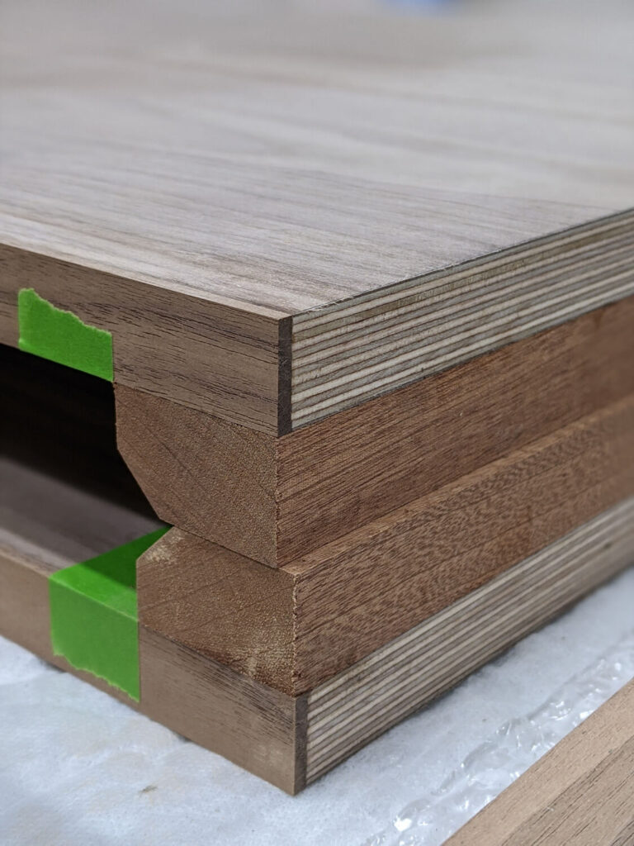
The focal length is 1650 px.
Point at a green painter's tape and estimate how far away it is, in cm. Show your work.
Pixel: (101, 615)
Edge pixels: (97, 674), (106, 553)
Span in the image = √((106 - 97)² + (674 - 553)²) = 121 px
Real span ≈ 2.3 cm
Distance from the camera = focal length · real span / span in the image = 1650 · 2.3 / 121 = 31.4 cm
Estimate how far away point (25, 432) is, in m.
0.379
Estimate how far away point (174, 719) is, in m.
0.304
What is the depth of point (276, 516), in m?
0.267
